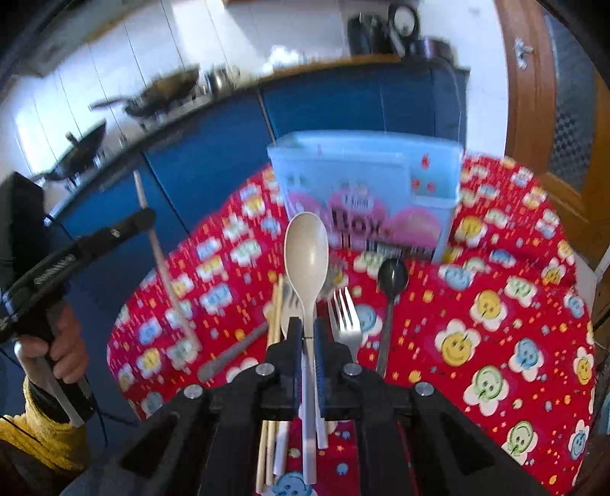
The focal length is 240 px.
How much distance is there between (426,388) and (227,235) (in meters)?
0.322

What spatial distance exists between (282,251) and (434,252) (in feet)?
0.565

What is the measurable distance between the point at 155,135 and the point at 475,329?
0.769 m

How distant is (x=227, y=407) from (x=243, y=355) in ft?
0.482

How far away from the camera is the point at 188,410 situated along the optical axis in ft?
0.175

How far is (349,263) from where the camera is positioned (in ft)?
0.790

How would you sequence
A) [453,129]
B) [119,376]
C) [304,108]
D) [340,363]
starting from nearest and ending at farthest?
1. [340,363]
2. [119,376]
3. [304,108]
4. [453,129]

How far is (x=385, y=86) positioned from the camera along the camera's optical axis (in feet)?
2.246

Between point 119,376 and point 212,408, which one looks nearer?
point 212,408

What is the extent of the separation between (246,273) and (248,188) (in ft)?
0.714

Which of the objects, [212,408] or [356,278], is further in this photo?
[356,278]

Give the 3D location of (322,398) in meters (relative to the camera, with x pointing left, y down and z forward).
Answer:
(-0.006, 0.045, 0.069)

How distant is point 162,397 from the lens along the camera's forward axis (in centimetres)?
17.7

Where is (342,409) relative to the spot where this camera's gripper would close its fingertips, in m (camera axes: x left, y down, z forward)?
(-0.011, 0.011, -0.064)

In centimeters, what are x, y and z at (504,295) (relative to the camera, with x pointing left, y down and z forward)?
(-18.6, 2.9, 15.9)

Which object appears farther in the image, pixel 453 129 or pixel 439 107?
pixel 453 129

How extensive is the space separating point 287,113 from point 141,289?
63.8 centimetres

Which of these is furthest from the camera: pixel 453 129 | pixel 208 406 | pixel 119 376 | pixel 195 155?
pixel 453 129

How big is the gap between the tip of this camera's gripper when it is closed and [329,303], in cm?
8.5

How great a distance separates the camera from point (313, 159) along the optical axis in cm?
19.6

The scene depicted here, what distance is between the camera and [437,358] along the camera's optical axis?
5.87 inches

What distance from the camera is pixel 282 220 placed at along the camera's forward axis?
0.341 m

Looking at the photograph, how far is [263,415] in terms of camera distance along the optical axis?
2.55 inches

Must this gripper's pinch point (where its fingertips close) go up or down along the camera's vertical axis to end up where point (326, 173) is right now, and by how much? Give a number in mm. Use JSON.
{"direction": "up", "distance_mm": 119}

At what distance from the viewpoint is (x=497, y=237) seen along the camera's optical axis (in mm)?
207

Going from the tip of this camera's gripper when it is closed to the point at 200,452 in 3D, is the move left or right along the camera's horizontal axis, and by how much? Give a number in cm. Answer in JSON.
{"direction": "left", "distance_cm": 3.2}

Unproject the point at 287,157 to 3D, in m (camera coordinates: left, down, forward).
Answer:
(0.018, -0.106, 0.211)
